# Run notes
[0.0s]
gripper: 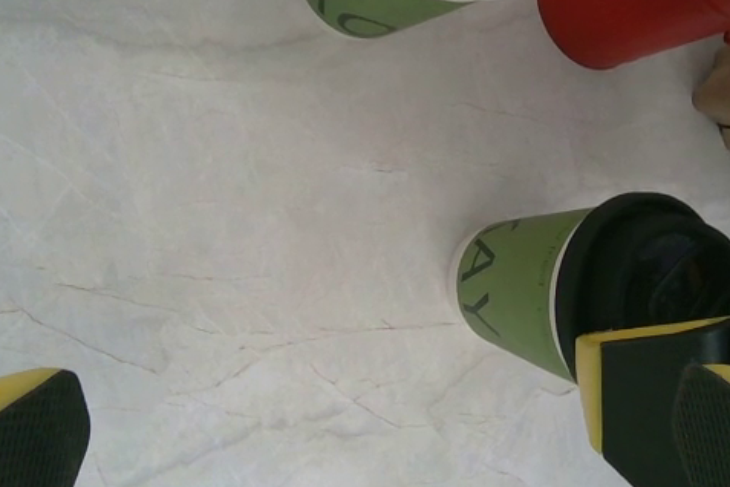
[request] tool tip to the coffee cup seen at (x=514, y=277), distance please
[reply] 18 cm.
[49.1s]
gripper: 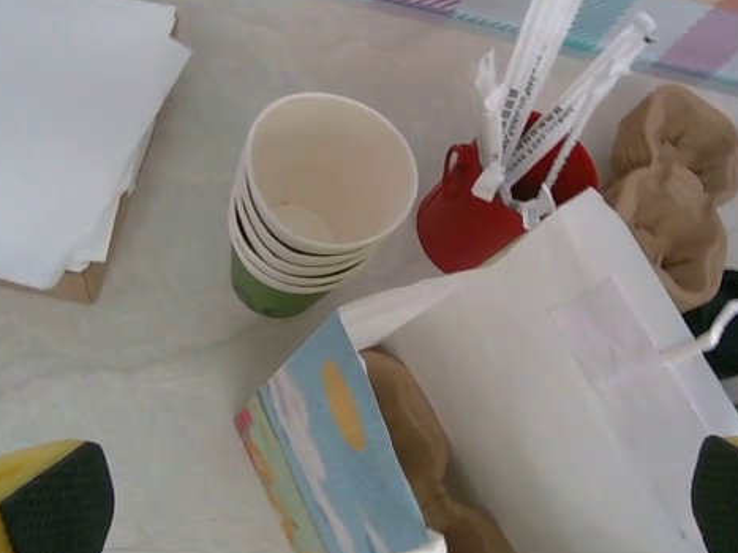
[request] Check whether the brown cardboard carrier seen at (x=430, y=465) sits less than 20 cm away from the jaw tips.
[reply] No.
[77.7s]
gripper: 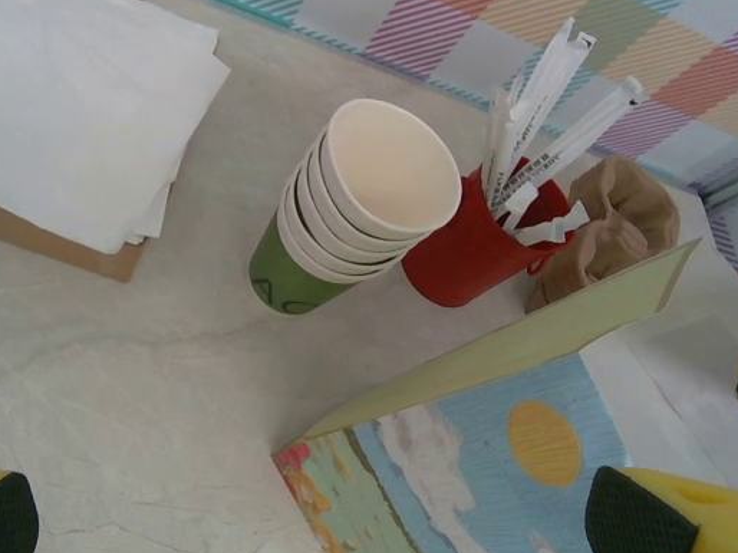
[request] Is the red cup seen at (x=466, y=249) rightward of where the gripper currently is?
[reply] Yes.
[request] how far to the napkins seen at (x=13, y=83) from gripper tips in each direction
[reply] Left by 19 cm; up by 3 cm; forward by 31 cm.
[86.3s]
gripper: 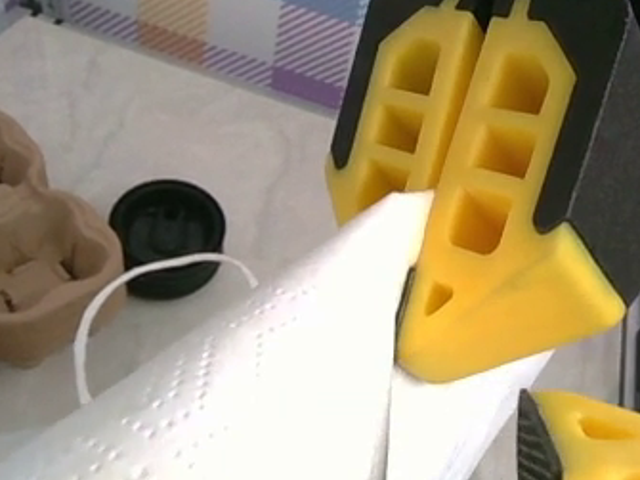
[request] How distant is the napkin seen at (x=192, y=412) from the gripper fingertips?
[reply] 3 cm.
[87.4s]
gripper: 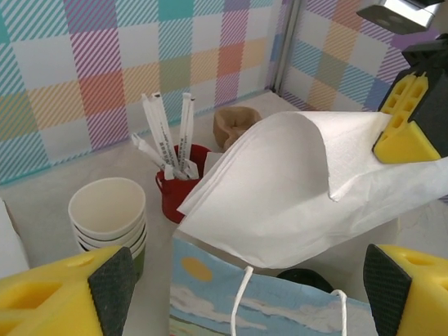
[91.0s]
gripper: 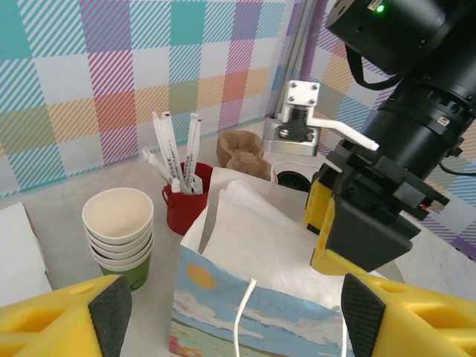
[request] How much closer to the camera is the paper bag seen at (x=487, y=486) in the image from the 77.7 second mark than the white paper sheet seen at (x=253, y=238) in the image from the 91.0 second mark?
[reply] 4 cm.
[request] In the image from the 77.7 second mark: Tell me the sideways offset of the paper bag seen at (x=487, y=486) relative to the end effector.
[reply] Right by 7 cm.
